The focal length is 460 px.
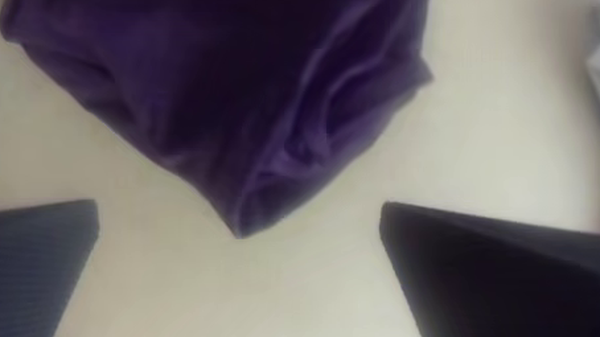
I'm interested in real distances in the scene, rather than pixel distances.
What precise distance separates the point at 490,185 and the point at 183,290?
0.702 feet

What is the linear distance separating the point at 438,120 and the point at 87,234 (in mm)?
241

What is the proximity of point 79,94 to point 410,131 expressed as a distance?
8.86 inches

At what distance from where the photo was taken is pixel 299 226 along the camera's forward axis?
28.9 centimetres

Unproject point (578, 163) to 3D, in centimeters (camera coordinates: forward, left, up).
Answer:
(28.4, -20.1, -0.4)

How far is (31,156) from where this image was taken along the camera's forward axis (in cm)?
29.7

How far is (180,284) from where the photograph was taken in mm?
289

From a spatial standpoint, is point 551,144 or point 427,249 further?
point 551,144

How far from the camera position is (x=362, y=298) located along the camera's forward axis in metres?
0.285

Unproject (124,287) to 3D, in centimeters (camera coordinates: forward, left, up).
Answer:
(29.0, 11.7, -8.5)

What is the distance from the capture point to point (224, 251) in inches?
11.40

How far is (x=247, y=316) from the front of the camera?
11.28 inches

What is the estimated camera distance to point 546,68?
0.289 metres

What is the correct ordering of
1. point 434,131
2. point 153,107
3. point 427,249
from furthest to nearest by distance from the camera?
point 434,131, point 153,107, point 427,249

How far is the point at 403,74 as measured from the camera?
27.3cm

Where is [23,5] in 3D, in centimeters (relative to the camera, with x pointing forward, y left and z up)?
(27.6, 20.5, 11.6)

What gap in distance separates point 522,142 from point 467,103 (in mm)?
49

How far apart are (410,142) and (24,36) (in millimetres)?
287

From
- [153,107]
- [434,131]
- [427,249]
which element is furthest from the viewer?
[434,131]

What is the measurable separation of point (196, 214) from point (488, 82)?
215 millimetres

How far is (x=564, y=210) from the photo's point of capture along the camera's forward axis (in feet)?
0.926

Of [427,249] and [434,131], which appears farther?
[434,131]

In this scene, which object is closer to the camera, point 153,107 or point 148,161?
point 153,107
